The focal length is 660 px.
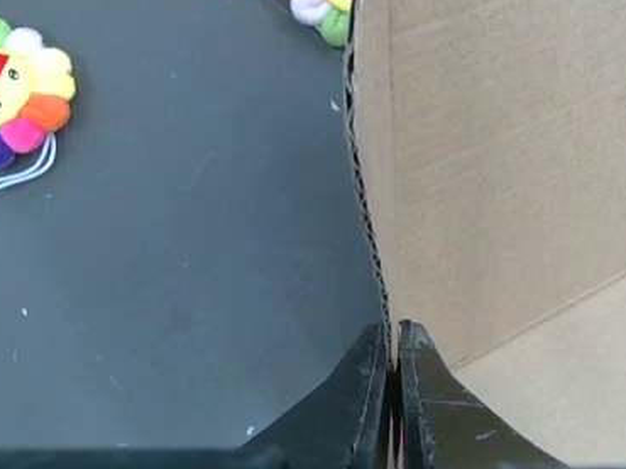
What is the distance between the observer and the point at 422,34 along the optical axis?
131mm

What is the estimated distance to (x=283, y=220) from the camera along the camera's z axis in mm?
313

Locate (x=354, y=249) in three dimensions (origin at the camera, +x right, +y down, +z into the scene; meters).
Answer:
(0.020, 0.007, 0.313)

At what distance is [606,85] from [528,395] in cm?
17.8

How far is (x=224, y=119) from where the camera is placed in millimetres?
325

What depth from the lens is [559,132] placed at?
17.2 cm

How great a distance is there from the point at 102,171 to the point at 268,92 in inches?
3.40

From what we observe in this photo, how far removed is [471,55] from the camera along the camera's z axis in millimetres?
140

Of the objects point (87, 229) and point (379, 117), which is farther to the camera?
point (87, 229)

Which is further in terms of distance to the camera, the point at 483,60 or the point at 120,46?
the point at 120,46

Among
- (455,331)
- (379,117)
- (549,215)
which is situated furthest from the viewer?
(455,331)

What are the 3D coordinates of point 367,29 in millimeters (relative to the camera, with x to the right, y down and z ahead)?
(10, -38, 123)

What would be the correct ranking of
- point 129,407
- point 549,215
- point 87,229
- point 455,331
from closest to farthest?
point 549,215, point 455,331, point 129,407, point 87,229

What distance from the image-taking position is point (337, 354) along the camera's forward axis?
298 millimetres

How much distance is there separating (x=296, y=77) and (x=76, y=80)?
0.102m

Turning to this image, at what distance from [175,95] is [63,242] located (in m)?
0.086

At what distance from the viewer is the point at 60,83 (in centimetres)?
30.3

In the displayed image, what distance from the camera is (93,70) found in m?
0.325

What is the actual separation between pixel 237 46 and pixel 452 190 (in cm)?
20.1

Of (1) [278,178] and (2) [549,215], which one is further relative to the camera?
(1) [278,178]

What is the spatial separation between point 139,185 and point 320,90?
0.099 metres

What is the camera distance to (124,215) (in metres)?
0.306

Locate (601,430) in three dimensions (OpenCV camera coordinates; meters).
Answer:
(0.138, 0.094, 0.299)
